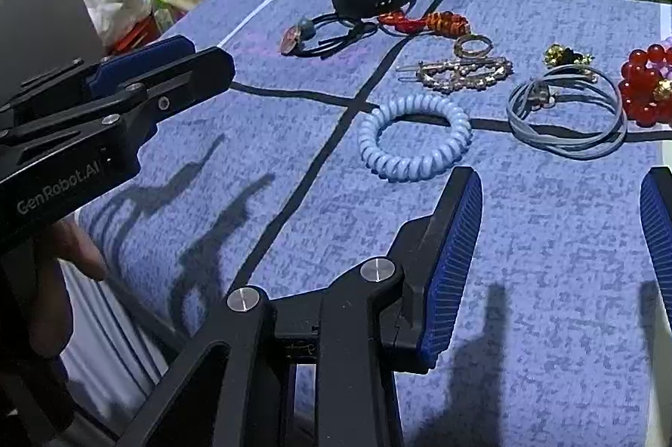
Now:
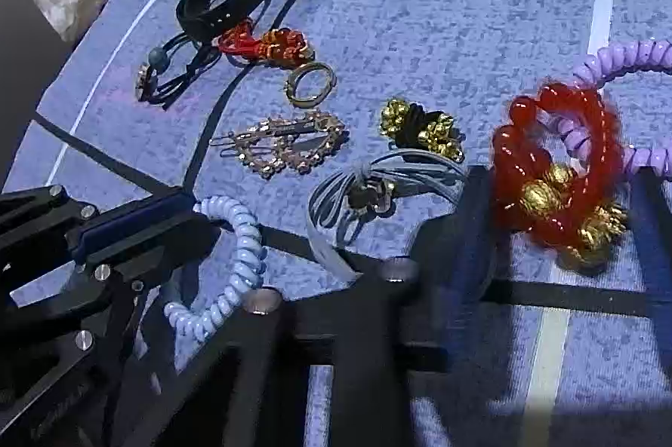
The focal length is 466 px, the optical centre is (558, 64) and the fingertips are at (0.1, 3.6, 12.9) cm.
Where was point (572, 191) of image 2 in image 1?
out of view
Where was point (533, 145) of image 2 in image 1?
[651, 70]
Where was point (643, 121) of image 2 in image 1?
out of view
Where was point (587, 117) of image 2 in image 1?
out of view
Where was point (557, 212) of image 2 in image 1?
out of view
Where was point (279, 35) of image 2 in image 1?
[444, 15]
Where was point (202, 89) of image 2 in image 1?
[367, 46]
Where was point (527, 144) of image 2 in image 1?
[645, 63]
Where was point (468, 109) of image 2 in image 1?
[595, 59]
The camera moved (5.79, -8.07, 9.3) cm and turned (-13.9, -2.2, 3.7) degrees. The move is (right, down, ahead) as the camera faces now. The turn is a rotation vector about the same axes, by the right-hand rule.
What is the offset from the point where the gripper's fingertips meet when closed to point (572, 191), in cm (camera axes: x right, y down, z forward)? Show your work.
Same point in image 1: out of view, so can't triangulate
Depth by eye ≈ 11.5 cm
Right of the camera = (x − centre x) × depth ÷ focal length = (572 − 558) × 11.5 ÷ 466 = 0.3 cm
Down from the camera = (y − centre y) × depth ÷ focal length = (191 − 64) × 11.5 ÷ 466 = 3.1 cm
Offset = (right, down, depth) − fingertips = (0.3, 3.1, 11.5) − (0.1, 3.6, 12.9) = (0.2, -0.5, -1.4) cm
If I closed now, would that point be between the fingertips? yes
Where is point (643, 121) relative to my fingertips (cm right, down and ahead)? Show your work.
Same point in image 1: out of view, so can't triangulate
Depth by eye ≈ 14.3 cm
Right of the camera = (x − centre x) × depth ÷ focal length = (643 − 558) × 14.3 ÷ 466 = 2.6 cm
Down from the camera = (y − centre y) × depth ÷ focal length = (121 − 64) × 14.3 ÷ 466 = 1.7 cm
Offset = (right, down, depth) − fingertips = (2.6, 1.7, 14.3) − (0.1, 3.6, 12.9) = (2.5, -1.9, 1.4) cm
If I closed now, would that point be between the fingertips? no
